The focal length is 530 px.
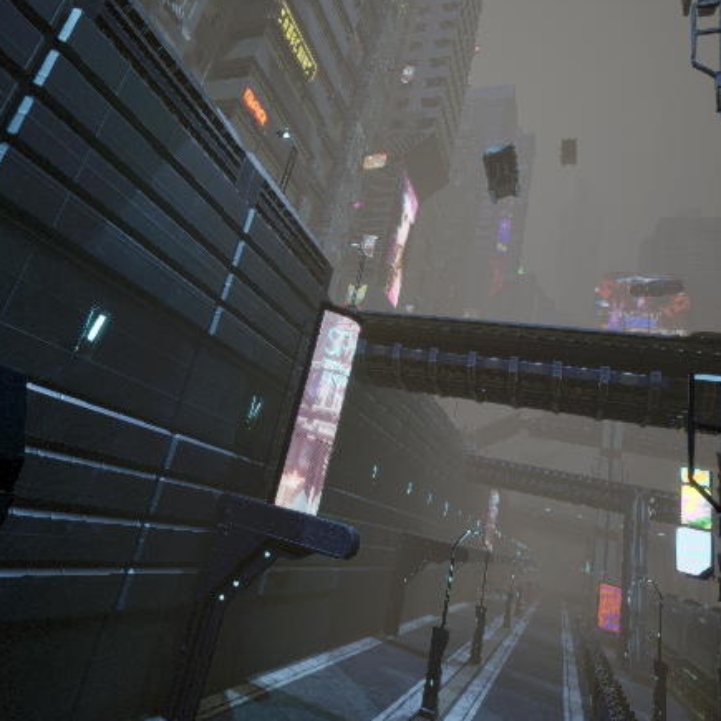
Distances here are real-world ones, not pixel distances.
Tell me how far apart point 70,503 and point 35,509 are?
601mm

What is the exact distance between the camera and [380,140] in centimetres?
5820

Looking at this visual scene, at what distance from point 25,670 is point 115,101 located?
33.2ft

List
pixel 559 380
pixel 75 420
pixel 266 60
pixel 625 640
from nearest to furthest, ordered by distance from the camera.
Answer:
pixel 75 420 < pixel 559 380 < pixel 266 60 < pixel 625 640

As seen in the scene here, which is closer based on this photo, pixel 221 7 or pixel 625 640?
pixel 221 7

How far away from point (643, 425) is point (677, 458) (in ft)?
188

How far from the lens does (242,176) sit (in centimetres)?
1348

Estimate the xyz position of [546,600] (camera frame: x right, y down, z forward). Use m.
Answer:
(27.27, 35.12, 84.65)

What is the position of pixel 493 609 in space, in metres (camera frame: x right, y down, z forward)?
(12.37, 23.21, 53.79)

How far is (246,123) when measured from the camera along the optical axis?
28491mm

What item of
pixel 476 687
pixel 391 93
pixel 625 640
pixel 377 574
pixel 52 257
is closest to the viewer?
pixel 52 257

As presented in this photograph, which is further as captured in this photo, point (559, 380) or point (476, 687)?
point (476, 687)

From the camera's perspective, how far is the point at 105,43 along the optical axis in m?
8.60

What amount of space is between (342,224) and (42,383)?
1626 inches

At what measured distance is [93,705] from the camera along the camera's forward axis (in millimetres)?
10977

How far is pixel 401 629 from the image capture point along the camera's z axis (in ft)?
102

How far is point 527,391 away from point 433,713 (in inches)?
404

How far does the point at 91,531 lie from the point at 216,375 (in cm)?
451

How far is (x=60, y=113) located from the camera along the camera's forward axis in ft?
26.7

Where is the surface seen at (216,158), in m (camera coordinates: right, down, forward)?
(-3.61, -5.08, 12.61)

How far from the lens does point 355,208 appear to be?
50.3 metres

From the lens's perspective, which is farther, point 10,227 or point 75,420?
point 75,420

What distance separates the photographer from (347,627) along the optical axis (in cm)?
2431
